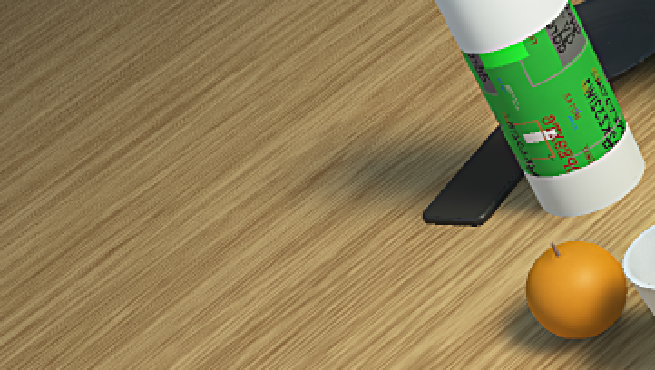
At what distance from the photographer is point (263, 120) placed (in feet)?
4.54

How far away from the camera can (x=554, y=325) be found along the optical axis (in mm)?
730

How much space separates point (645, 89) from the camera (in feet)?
3.21

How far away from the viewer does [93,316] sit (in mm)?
1164

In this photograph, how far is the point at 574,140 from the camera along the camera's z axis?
83.7 cm

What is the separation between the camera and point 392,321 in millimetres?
880

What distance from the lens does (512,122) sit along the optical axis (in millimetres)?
845
